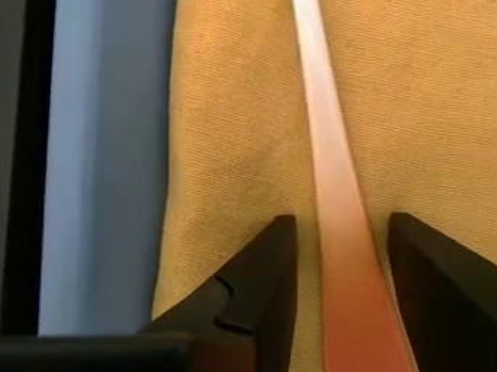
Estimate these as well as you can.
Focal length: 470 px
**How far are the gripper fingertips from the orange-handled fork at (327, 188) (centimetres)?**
1.6

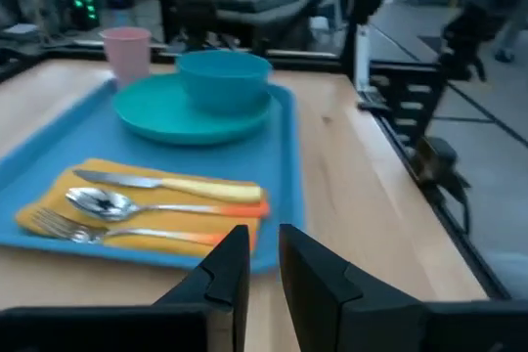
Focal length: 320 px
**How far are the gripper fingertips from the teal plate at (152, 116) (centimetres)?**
43.3

